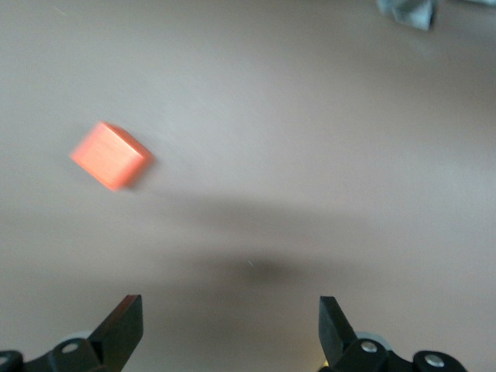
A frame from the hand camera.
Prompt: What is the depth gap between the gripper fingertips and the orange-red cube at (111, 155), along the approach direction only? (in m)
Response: 0.146 metres

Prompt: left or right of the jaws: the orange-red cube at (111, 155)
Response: Left

